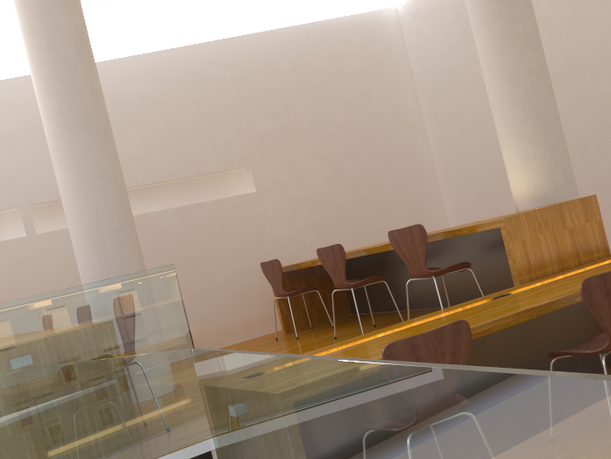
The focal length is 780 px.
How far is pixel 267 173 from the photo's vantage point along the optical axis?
7.78 m

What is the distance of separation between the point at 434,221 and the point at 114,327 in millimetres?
5886

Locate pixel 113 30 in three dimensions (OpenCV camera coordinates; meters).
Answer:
(-1.80, -1.87, 7.38)

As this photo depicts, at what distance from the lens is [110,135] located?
5235mm

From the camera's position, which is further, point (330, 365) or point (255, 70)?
point (255, 70)

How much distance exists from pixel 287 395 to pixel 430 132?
6.66 m

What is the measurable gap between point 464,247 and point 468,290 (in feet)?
1.11

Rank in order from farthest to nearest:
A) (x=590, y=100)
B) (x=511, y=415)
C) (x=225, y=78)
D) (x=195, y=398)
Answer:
(x=225, y=78) → (x=590, y=100) → (x=195, y=398) → (x=511, y=415)

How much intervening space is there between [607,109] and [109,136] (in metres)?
4.14

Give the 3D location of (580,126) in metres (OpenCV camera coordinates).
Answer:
(2.44, -0.91, 6.88)

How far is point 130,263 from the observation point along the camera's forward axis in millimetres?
5102

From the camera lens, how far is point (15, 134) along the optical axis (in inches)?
265

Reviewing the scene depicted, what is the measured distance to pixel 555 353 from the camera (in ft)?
10.7

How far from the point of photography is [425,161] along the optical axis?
28.5 feet

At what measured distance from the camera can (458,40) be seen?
8.02m

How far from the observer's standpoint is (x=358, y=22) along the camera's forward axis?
853cm

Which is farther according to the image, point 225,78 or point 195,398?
point 225,78

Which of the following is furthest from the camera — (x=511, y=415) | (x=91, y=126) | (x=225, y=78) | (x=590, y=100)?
(x=225, y=78)

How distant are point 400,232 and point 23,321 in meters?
2.46

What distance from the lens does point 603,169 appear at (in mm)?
6753

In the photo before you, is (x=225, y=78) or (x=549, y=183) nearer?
(x=549, y=183)

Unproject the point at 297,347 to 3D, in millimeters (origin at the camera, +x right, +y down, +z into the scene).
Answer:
(-60, 895, 5897)

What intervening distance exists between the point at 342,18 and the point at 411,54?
895 millimetres
